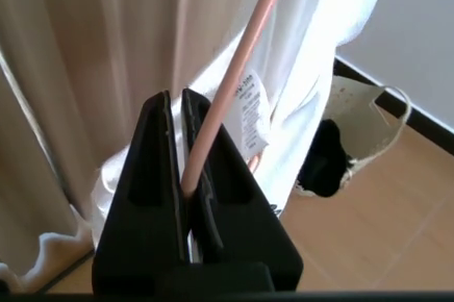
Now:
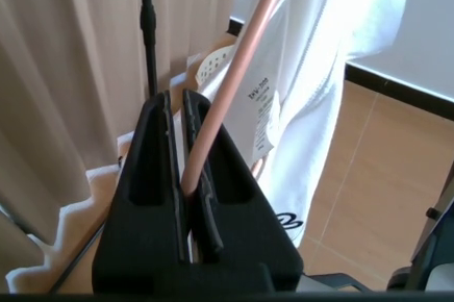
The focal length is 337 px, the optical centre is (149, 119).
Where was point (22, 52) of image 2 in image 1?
[116, 36]
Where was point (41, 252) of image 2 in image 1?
[76, 227]
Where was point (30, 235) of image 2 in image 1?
[71, 208]
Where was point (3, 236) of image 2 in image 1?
[49, 203]
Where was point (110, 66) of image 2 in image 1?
[190, 68]
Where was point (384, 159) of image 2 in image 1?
out of view
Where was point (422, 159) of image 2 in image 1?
out of view
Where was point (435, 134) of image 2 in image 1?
out of view
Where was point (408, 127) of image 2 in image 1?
out of view
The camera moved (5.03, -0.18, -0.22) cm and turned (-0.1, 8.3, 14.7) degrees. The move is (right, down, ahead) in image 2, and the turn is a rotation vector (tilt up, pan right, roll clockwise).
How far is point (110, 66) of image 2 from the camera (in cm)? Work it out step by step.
Match in image 1: (190, 68)
Lens distortion: small
With the camera's turn undone = (190, 68) rotated by (0.1, -8.3, -14.7) degrees = (127, 65)
Shift in x = 127 − 110 = 17 px
Pixels from centre = 127 − 149 = -22 px
Depth = (focal length × move right − pixels from centre × move ahead) / shift = (337 × 5.03 − (-22) × (-0.22)) / 17 = (1695.11 − 4.84) / 17 = 1690.27 / 17 = 99.4 cm
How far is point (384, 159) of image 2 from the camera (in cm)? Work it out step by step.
Match in image 1: out of view, so can't triangulate
Estimated depth ≈ 133.3 cm
